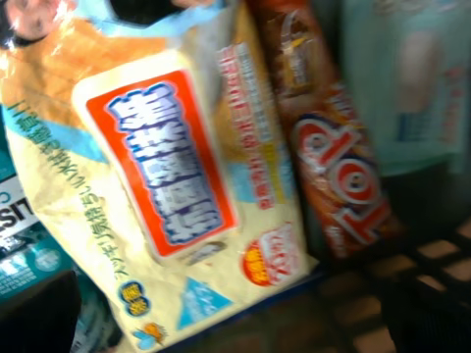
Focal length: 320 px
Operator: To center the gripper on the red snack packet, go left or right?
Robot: right
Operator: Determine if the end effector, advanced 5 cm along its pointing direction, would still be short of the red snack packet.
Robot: Yes
